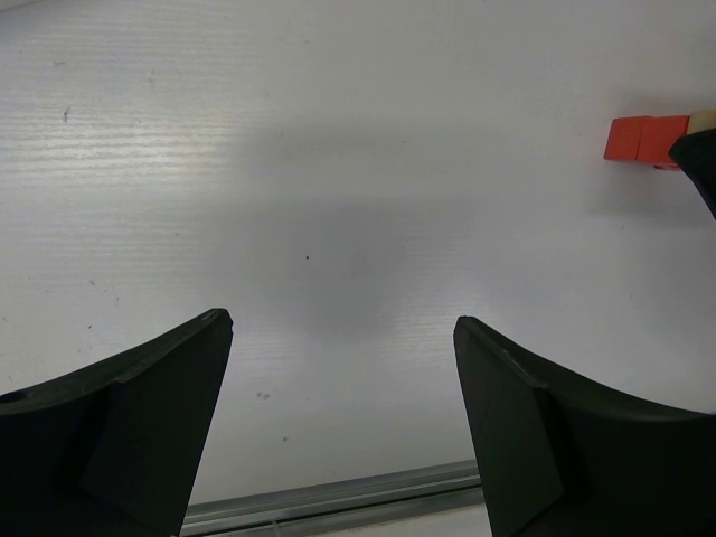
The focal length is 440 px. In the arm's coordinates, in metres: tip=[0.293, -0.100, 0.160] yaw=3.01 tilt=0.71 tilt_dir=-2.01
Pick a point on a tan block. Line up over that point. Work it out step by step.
Tan block: at (702, 120)
Where the gripper would land: (293, 251)
Error right in the picture ≈ 0.238 m
Error up in the picture ≈ 0.084 m
Picture right, in the arm's axes = (cos(yaw), sin(yaw)) = (cos(3.01), sin(3.01)) = (-0.991, 0.131)
Picture up, in the arm's axes = (-sin(yaw), cos(yaw)) = (-0.131, -0.991)
Move = error right · picture right + error up · picture up = 0.238 · (-0.991, 0.131) + 0.084 · (-0.131, -0.991) = (-0.247, -0.052) m
Target = tip + move = (0.293, -0.100) + (-0.247, -0.052) = (0.046, -0.152) m
Distance to move = √((-0.247)² + (-0.052)²) = 0.252 m
Lined up before the move (within 0.02 m)? 0.252 ≥ 0.02, so no
